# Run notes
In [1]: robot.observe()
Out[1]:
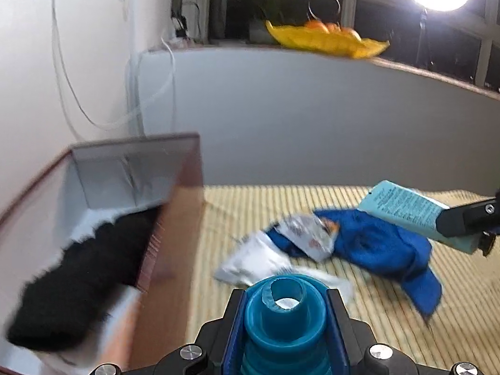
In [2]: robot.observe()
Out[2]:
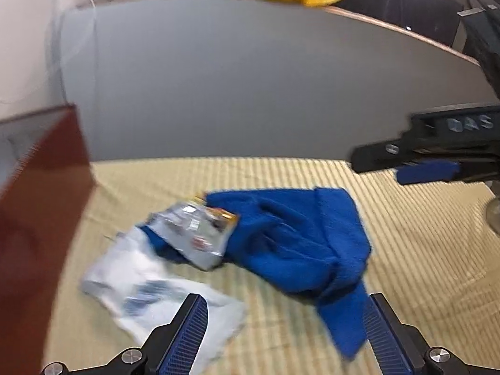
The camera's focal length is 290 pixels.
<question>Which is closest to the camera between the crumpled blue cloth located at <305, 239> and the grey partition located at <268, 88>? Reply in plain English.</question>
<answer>the crumpled blue cloth</answer>
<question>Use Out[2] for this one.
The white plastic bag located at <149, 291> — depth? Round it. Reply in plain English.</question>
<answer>0.19 metres or so.</answer>
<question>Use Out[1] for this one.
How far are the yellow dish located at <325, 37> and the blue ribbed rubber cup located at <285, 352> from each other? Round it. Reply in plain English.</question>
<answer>It's about 0.63 metres.</answer>
